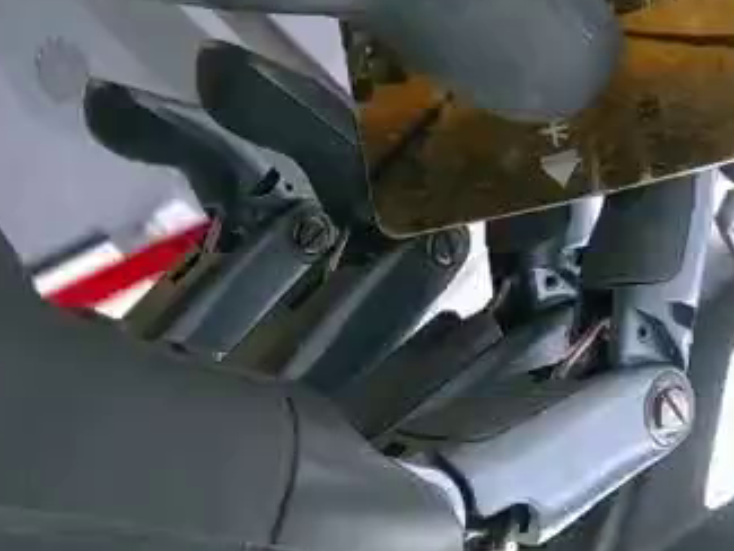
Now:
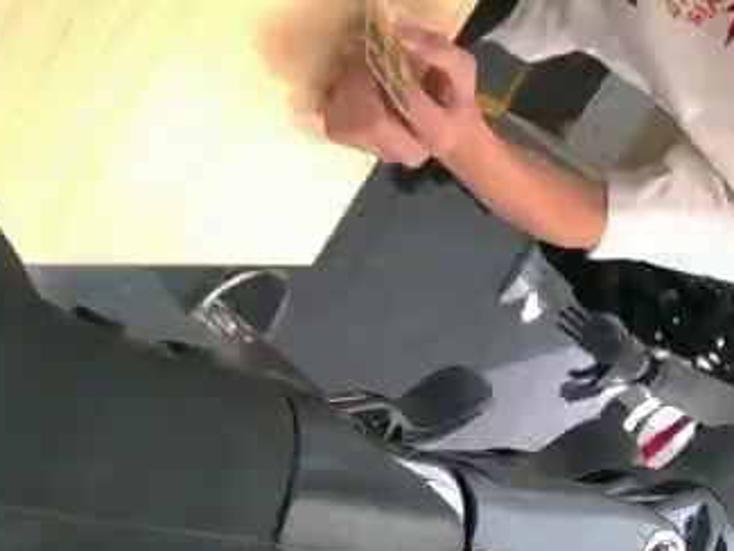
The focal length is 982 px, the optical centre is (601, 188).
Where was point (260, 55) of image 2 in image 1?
out of view
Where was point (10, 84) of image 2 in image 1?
out of view
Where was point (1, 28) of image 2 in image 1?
out of view
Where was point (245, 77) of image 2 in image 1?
out of view
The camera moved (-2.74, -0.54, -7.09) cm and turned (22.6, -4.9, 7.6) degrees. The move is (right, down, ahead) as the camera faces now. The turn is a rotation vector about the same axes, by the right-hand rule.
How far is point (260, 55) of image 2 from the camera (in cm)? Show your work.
Same point in image 1: out of view, so can't triangulate
Depth by eye ≈ 57.1 cm
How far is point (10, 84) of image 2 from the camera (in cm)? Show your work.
Same point in image 1: out of view, so can't triangulate
Depth by eye ≈ 42.5 cm
